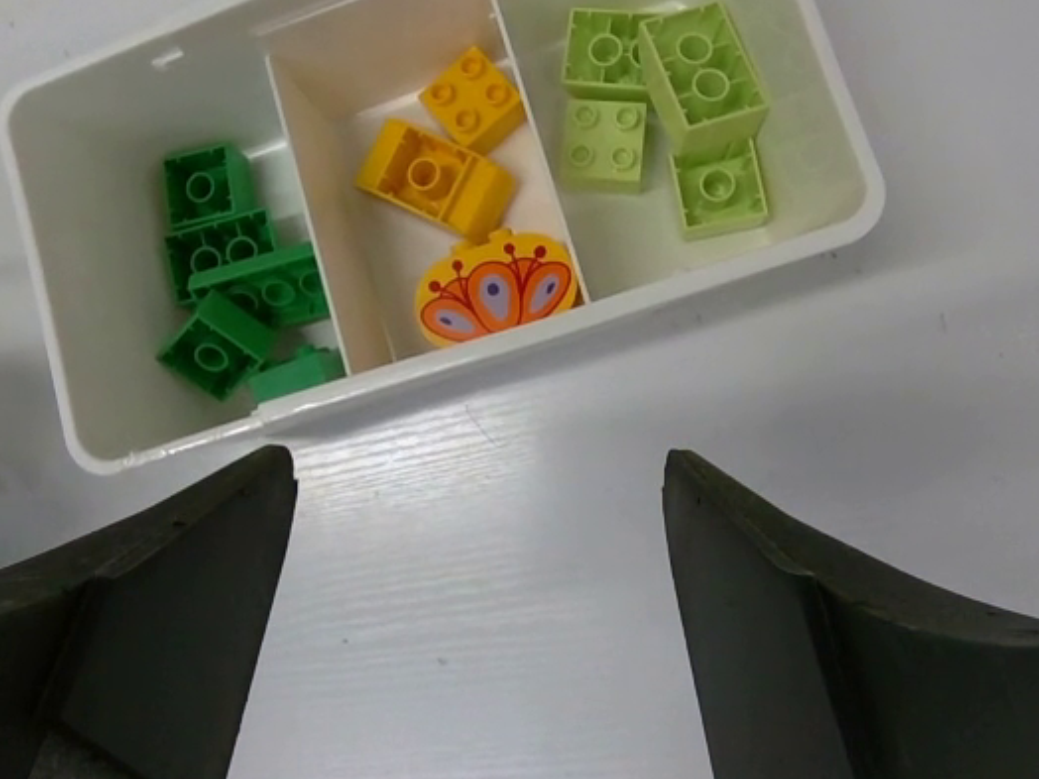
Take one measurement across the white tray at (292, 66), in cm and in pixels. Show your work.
Real span: about 26.6 cm
Edge pixels: (37, 285), (820, 20)
Span in pixels = sqrt((820 - 37)^2 + (285 - 20)^2) = 827 px
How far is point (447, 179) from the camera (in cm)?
31.7
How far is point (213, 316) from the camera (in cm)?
30.2
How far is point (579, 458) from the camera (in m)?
0.322
